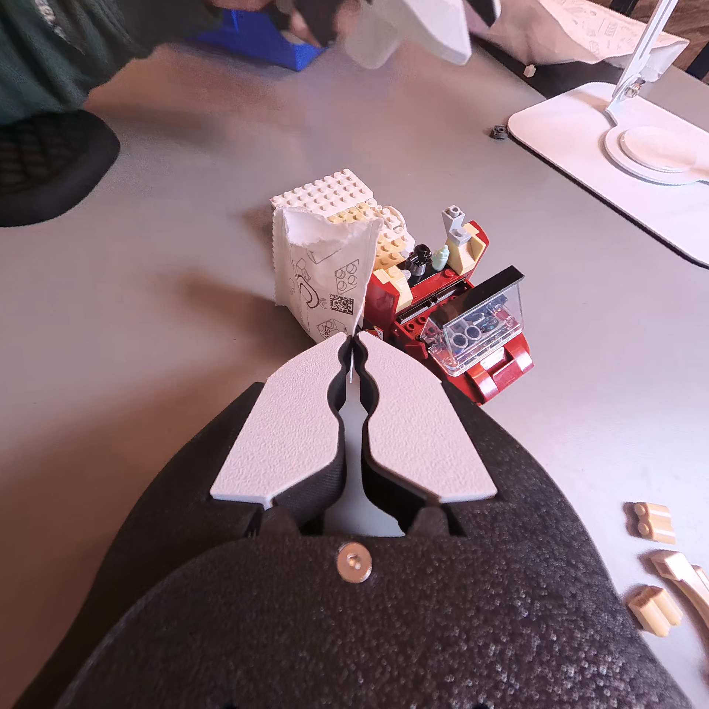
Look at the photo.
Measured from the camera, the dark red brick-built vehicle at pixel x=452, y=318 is 121 millimeters away.
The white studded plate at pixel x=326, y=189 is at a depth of 207 millimeters.
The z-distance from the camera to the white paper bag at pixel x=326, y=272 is 135 millimeters.
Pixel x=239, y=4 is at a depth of 192 millimeters.
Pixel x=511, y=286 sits 132 millimeters from the camera.
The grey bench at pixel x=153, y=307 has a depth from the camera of 188 millimeters.
